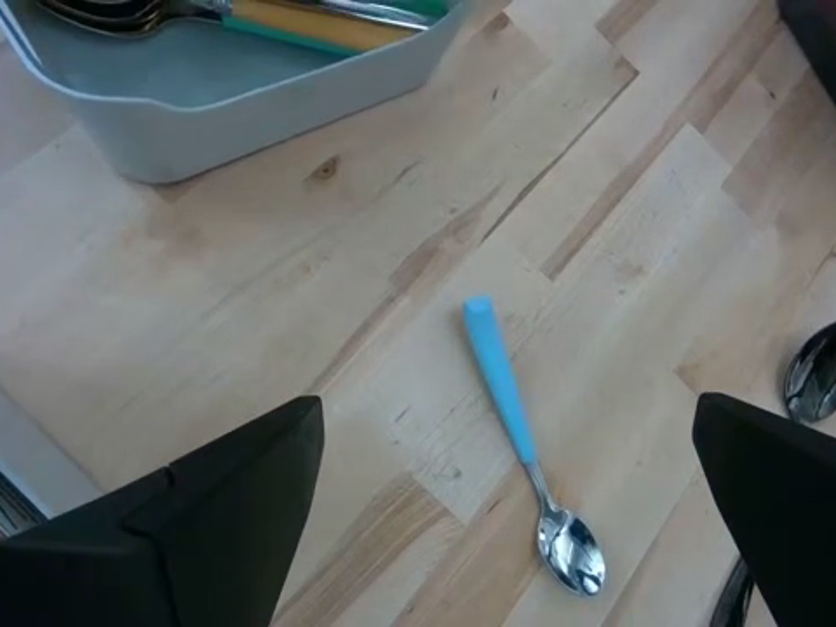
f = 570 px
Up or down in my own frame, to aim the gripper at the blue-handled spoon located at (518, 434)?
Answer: down
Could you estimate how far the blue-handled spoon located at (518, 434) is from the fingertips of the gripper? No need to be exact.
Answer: 0.18 m
